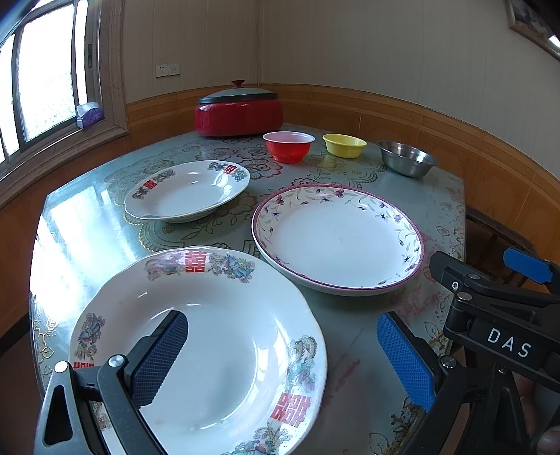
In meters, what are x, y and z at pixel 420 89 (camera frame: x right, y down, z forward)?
(0.809, -0.827, 0.963)

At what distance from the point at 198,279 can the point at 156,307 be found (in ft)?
0.160

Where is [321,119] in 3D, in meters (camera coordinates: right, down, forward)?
(0.298, -0.798, 1.513)

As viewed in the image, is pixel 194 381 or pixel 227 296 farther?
pixel 227 296

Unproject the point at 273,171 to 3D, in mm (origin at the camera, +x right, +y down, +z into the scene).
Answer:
(-13, -116, 462)

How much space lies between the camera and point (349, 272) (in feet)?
0.756

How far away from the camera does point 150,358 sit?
0.227ft

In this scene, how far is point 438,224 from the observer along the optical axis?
0.326 metres

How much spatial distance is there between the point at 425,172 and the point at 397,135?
3.083 ft

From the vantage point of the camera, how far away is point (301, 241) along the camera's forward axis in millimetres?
270

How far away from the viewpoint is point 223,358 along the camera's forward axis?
0.494ft

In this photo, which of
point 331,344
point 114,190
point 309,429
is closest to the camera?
point 309,429

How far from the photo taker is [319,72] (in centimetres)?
132.3

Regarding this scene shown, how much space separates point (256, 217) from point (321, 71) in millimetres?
1546

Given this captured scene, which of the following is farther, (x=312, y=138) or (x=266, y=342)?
(x=312, y=138)

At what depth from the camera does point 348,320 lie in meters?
0.191

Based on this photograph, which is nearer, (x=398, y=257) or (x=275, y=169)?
(x=398, y=257)

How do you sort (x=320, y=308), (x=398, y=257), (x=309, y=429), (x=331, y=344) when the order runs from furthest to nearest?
1. (x=398, y=257)
2. (x=320, y=308)
3. (x=331, y=344)
4. (x=309, y=429)

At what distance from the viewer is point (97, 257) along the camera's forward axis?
24.6cm

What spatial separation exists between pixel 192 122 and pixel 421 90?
1485 millimetres

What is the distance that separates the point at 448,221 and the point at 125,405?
0.470 metres

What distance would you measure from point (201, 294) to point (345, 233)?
189 millimetres

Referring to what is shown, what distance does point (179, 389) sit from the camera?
126mm
